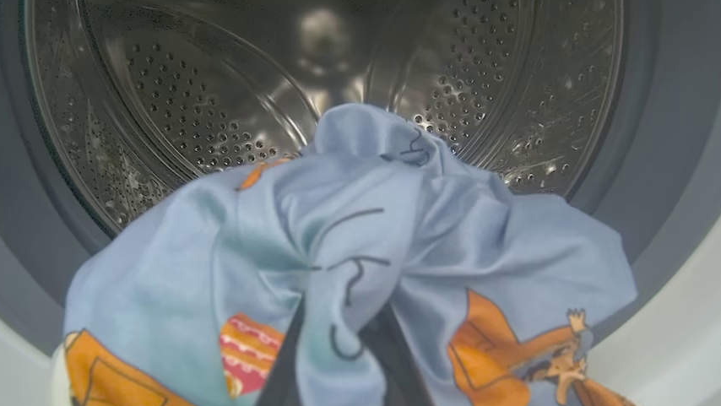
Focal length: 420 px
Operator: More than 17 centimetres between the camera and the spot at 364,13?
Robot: yes
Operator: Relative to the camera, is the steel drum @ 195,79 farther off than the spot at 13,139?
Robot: yes
